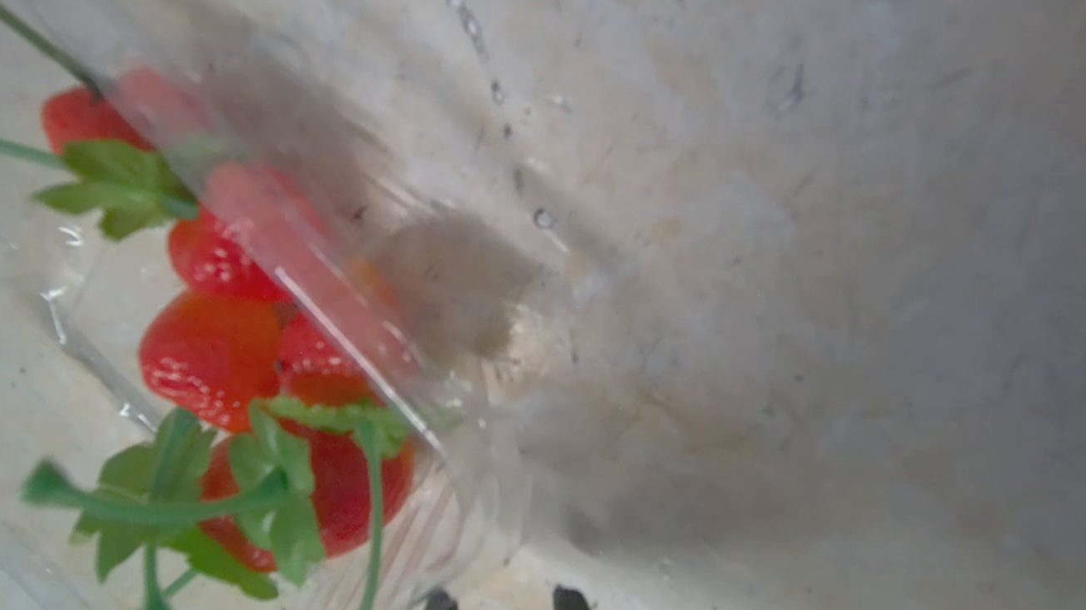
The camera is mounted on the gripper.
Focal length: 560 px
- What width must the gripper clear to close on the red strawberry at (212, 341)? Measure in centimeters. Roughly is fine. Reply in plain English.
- For the red strawberry at (212, 341), the width is 2 centimetres.
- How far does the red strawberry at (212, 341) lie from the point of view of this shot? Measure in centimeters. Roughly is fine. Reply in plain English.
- Looking through the camera, the red strawberry at (212, 341) is about 9 centimetres away.
